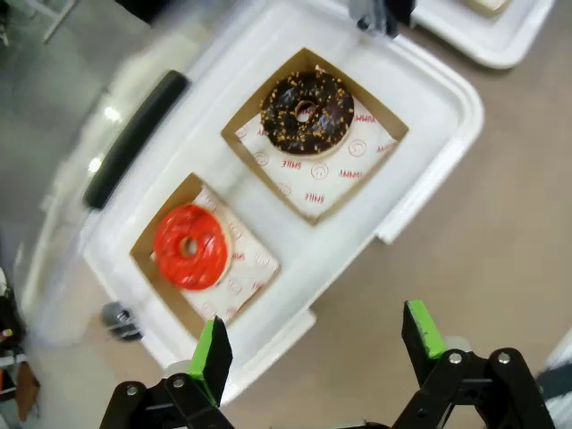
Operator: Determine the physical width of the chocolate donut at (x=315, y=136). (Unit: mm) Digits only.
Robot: 91
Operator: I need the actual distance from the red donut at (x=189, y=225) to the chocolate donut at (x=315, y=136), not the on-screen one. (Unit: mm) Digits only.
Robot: 156
